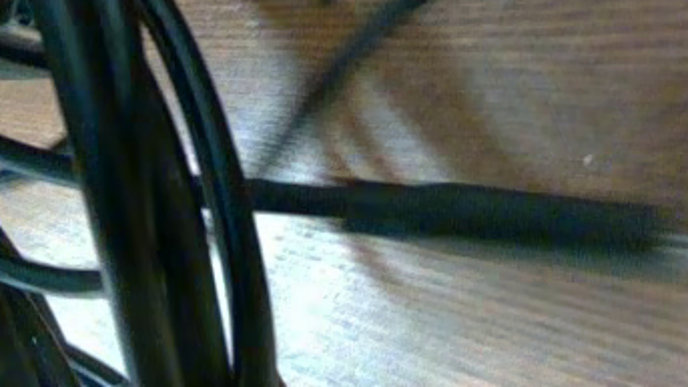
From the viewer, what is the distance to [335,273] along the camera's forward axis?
139 mm

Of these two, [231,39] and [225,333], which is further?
[231,39]

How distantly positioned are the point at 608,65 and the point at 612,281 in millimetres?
32

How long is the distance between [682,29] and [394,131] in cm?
4.6

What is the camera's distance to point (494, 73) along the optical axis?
10.5cm

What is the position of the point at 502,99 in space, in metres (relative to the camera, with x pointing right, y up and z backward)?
(0.024, 0.015, -0.106)

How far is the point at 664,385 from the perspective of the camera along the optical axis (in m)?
0.10

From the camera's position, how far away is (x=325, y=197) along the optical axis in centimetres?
13.3

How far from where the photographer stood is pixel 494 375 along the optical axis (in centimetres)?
12.3

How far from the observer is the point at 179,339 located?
0.08 m

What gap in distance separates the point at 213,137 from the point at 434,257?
0.05m

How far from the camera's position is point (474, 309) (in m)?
0.12

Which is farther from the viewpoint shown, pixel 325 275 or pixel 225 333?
pixel 325 275

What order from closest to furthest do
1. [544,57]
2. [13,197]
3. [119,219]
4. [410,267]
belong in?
1. [119,219]
2. [544,57]
3. [410,267]
4. [13,197]

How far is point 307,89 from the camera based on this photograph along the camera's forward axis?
0.422ft

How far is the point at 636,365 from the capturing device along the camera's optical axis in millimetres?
107

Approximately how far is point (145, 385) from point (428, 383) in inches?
2.90

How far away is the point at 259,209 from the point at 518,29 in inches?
2.65

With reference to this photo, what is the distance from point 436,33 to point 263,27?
3.9 cm

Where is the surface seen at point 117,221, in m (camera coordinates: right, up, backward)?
(-0.025, -0.003, -0.070)

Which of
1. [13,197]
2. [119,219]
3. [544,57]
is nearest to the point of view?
[119,219]

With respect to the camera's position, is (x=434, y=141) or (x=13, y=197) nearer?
(x=434, y=141)

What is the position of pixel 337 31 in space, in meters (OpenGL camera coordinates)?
(-0.001, 0.030, -0.120)
